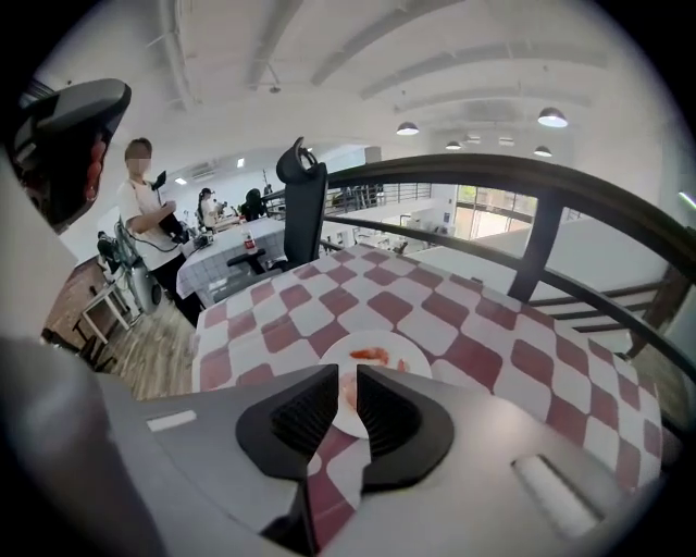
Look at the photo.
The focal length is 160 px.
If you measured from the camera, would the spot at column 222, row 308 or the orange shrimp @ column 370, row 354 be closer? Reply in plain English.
Looks like the orange shrimp @ column 370, row 354.
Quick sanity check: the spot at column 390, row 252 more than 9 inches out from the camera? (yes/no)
Yes
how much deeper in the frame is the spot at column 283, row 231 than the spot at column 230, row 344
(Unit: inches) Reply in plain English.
Looks like 29.9 inches.
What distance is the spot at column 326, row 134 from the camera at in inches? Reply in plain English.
Approximately 131.1 inches.
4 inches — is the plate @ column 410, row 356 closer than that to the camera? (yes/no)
No
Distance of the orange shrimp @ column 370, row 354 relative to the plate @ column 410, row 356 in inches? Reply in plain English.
I get 2.2 inches.
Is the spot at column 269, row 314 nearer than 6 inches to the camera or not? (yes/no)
No
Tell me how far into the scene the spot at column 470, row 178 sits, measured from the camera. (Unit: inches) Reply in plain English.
Depth: 11.6 inches.
